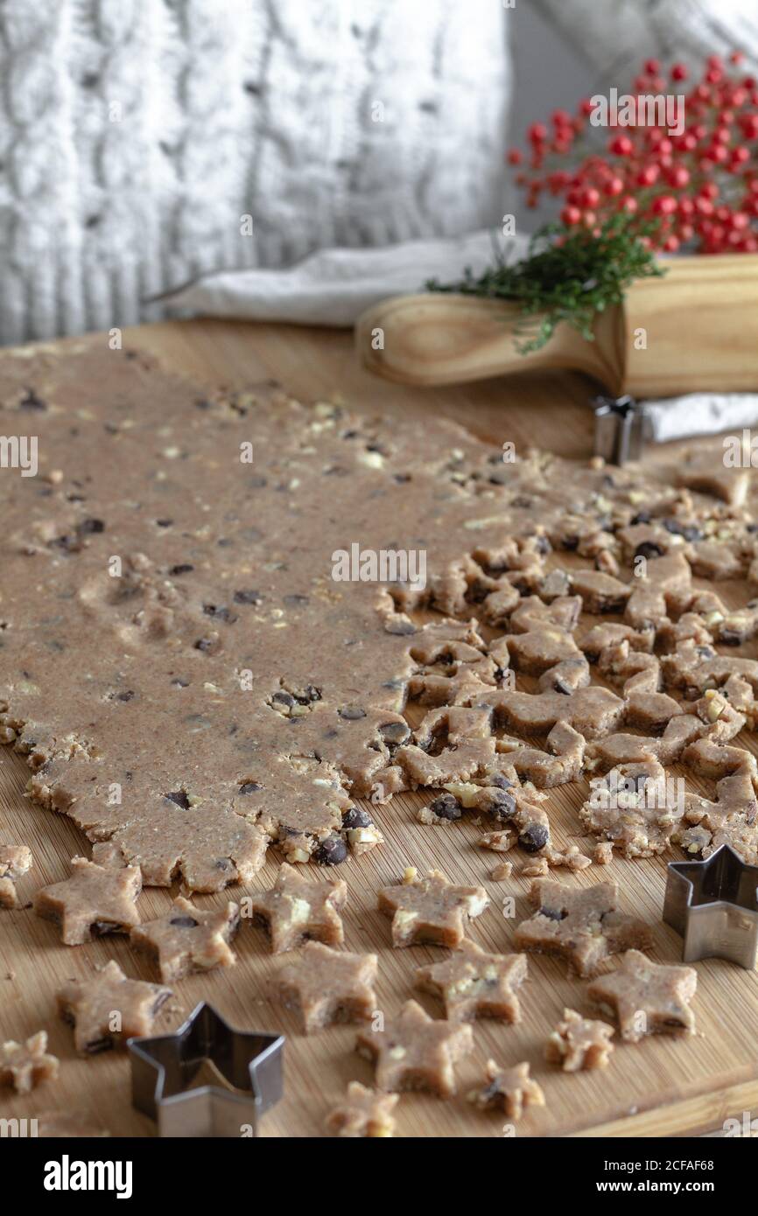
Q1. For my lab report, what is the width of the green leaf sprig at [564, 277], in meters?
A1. 0.052m

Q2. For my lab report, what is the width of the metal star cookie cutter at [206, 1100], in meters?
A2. 0.044m

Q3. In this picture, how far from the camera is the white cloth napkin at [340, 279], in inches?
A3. 42.0in

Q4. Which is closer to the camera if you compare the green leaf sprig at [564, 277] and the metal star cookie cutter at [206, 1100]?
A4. The metal star cookie cutter

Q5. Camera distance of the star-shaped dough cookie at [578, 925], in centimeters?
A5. 71.8cm

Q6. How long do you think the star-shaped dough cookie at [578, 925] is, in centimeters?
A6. 4.1cm

